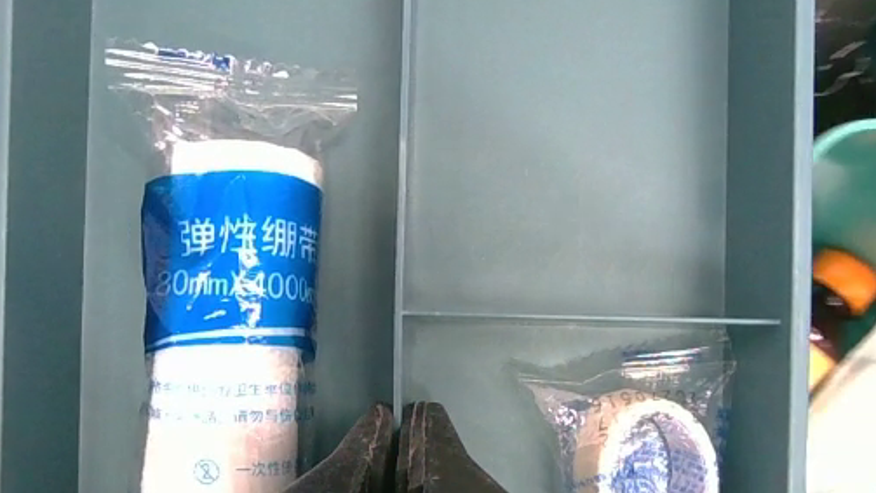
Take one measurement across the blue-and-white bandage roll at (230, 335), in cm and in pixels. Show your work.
Actual span ≈ 3.2 cm
Edges: (144, 332), (311, 339)
Apparent span = sqrt((311 - 144)^2 + (339 - 332)^2) = 167 px
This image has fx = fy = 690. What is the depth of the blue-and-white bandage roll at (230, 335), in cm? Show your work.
Depth = focal length * actual span / apparent span = 690 * 3.2 / 167 = 13.2 cm
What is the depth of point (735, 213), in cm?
15.2
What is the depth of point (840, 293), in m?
0.29
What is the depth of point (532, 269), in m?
0.15
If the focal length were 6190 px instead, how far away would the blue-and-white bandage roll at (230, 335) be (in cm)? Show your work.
Depth = focal length * actual span / apparent span = 6190 * 3.2 / 167 = 118.6 cm
